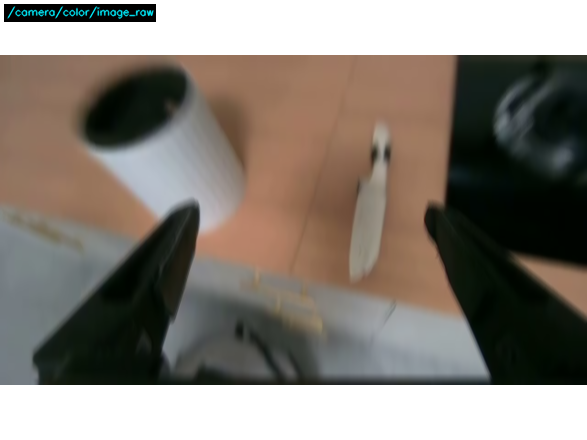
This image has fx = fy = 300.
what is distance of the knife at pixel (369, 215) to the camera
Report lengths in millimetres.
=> roughly 458 mm
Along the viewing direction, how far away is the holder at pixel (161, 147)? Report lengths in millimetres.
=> roughly 330 mm
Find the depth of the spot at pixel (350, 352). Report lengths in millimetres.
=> roughly 1026 mm
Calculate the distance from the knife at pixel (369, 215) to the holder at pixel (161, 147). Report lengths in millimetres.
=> roughly 302 mm
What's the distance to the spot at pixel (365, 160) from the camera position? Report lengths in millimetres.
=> roughly 525 mm
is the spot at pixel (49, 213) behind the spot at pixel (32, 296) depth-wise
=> no
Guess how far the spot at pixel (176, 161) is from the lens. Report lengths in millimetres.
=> roughly 349 mm
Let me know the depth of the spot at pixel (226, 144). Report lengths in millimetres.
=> roughly 443 mm
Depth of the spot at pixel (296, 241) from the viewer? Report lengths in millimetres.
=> roughly 472 mm
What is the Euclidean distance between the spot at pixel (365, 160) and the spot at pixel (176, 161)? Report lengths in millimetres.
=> roughly 320 mm
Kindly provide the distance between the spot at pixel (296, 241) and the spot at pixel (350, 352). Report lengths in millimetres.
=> roughly 725 mm
